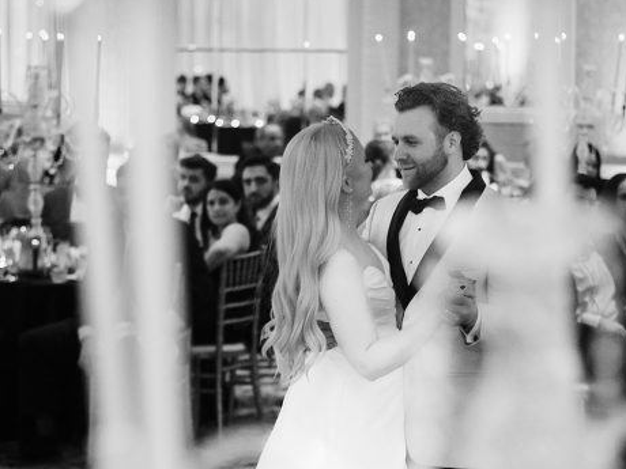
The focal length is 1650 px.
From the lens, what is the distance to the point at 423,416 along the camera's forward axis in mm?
3401

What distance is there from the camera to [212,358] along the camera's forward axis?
23.8 feet

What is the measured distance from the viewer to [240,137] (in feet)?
47.4

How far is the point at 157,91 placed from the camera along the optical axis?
3.47 ft

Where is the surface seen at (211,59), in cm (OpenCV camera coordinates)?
(-97, -168, 1584)

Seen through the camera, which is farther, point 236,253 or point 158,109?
point 236,253

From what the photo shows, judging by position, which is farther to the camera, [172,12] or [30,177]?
[172,12]

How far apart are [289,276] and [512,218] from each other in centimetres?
185

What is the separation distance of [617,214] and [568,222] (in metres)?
5.85

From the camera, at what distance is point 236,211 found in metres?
7.67

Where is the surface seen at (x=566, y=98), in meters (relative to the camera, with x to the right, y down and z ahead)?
(1.62, -0.87, 10.57)

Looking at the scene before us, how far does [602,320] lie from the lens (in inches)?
241

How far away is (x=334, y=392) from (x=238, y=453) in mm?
3669

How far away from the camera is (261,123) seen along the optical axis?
14.8 metres

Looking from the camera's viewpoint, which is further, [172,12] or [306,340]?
[172,12]

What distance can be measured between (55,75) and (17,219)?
6076mm

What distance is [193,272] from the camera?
7.03m

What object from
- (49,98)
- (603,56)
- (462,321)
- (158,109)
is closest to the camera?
(158,109)

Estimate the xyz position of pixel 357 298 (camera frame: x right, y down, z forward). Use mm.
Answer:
(83, 120, 3089)

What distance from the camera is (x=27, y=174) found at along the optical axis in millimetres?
8028

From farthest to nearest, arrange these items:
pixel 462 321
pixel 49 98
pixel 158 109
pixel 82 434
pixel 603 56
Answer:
pixel 603 56 → pixel 49 98 → pixel 82 434 → pixel 462 321 → pixel 158 109

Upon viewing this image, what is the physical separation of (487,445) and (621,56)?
1256 centimetres

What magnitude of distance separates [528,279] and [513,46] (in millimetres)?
12897
